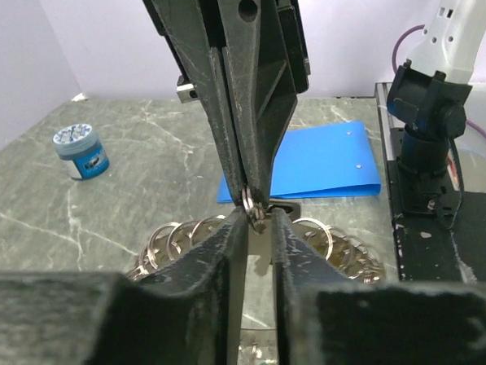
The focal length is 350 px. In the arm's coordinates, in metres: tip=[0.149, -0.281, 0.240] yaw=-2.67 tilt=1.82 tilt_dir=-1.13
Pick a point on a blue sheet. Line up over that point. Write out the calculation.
Blue sheet: pixel (324, 167)
Going straight down, the gripper lands at: (259, 212)
Gap right in the picture ~ 0.052 m
Gap up in the picture ~ 0.306 m
Picture right, in the arm's axes = (cos(yaw), sin(yaw)) = (cos(-2.67), sin(-2.67)) = (-0.891, -0.454)
Picture up, in the arm's axes = (-sin(yaw), cos(yaw)) = (0.454, -0.891)
Move = gap right * picture right + gap up * picture up = 0.052 * (-0.891, -0.454) + 0.306 * (0.454, -0.891) = (0.093, -0.296) m
Goal = tip + move = (0.149, -0.281) + (0.093, -0.296) = (0.242, -0.577) m
Length of the move = sqrt(0.093**2 + (-0.296)**2) = 0.310 m
Already lined up (within 0.02 m)? 0.310 >= 0.02, so no
